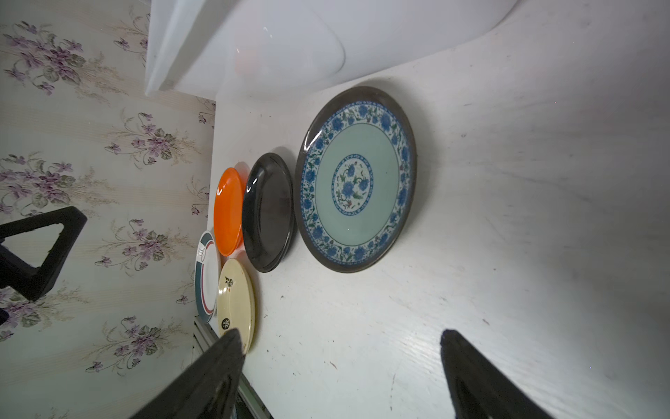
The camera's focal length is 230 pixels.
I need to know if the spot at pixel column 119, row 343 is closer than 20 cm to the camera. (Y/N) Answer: N
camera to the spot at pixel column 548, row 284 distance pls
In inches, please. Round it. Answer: 5 in
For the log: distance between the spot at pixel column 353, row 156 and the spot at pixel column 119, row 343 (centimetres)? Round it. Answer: 69 cm
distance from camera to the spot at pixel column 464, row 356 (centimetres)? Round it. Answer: 8 cm
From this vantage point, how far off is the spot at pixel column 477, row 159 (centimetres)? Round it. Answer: 15 cm
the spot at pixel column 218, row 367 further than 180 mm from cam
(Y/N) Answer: N
